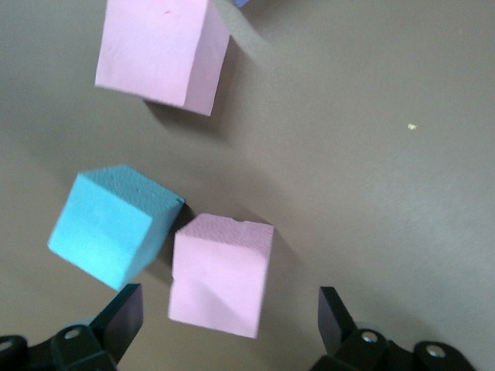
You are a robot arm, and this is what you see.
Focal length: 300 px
Suppose the image is rotated 180 degrees. Which of the light blue block @ column 117, row 216 or the pink block @ column 164, row 46 would end up nearer the top edge?

The light blue block

Pulling the light blue block @ column 117, row 216 toward the side edge of the photo it's closest to: left or right?

Left

